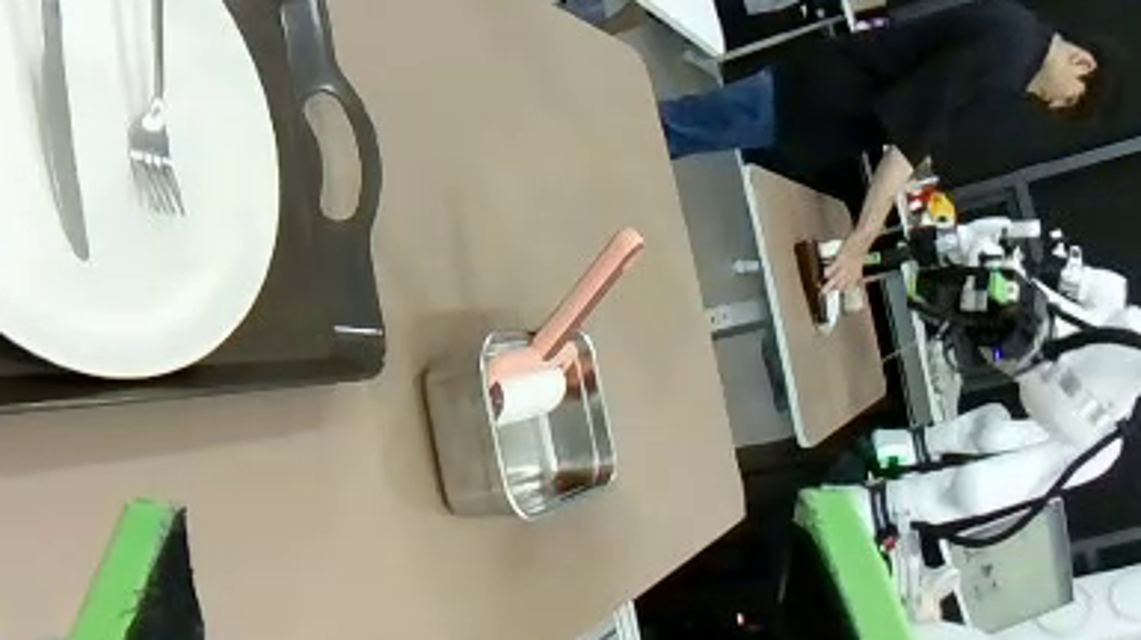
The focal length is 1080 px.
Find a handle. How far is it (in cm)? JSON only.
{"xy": [629, 244], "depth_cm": 71.8}
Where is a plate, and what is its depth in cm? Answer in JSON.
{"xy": [167, 282], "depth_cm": 51.1}
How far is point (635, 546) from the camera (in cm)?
94.7
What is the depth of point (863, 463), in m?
2.480
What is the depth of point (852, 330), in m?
2.762
